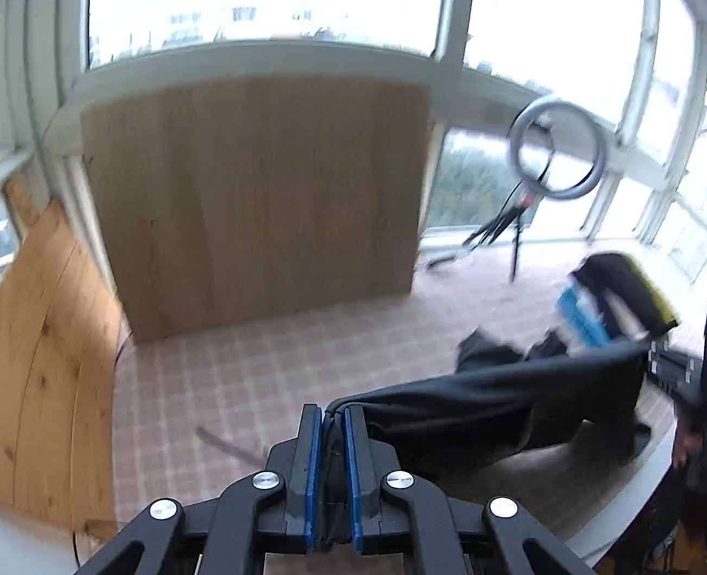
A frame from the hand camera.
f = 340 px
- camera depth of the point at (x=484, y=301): 74 centimetres
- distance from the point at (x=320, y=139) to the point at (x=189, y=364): 45 centimetres
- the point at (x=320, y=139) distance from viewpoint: 52 centimetres
